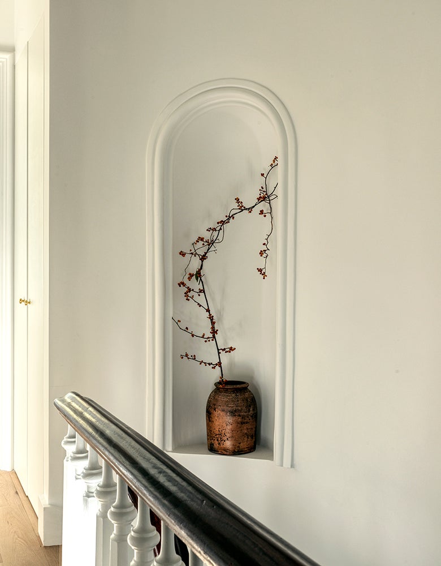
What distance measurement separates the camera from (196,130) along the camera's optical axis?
3.09 metres

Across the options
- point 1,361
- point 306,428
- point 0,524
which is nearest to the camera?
point 306,428

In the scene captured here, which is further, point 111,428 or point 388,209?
point 388,209

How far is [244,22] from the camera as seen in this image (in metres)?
2.81

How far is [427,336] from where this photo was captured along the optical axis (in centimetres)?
221

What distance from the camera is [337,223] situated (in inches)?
99.7

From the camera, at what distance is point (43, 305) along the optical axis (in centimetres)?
309

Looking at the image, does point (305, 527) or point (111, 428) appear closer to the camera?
point (111, 428)

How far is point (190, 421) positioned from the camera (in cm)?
323

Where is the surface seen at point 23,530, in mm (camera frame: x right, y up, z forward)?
(-1036, -1298, 3119)

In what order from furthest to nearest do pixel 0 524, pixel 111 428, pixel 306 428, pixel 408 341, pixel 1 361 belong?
pixel 1 361, pixel 0 524, pixel 306 428, pixel 408 341, pixel 111 428

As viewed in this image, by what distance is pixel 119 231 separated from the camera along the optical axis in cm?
301

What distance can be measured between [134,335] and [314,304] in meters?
0.96

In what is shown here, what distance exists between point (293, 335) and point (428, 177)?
93 centimetres

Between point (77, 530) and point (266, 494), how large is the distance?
1887mm

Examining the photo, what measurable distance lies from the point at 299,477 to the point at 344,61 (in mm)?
1844

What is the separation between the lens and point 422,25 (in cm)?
222

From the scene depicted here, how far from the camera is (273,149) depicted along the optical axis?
3035 mm

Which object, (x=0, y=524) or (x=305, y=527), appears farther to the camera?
(x=0, y=524)

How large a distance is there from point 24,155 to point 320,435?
245 cm

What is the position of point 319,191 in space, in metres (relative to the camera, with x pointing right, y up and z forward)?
(0.43, 0.40, 2.60)

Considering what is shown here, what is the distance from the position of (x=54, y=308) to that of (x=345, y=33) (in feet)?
6.07

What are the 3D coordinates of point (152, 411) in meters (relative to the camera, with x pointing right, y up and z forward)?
(-0.35, -0.65, 3.02)
